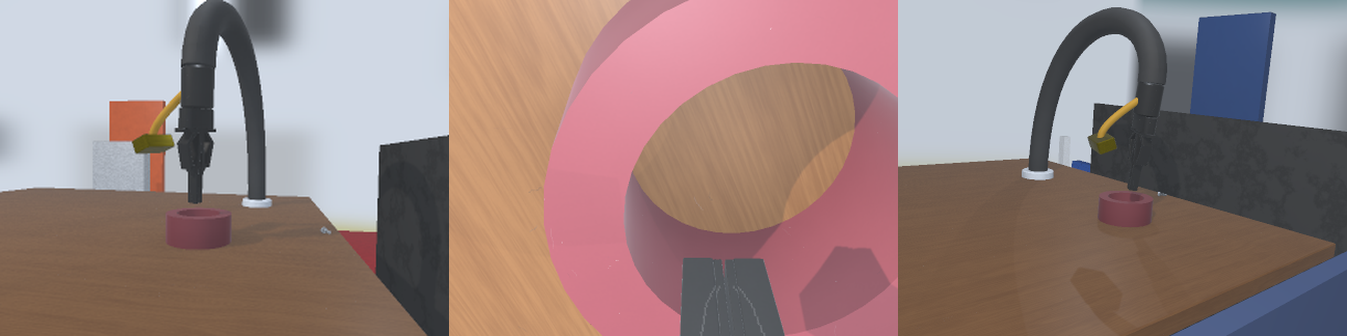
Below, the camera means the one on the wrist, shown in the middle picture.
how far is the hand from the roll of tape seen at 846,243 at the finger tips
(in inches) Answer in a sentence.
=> The separation between the fingertips and the roll of tape seen at 846,243 measures 2.6 in.
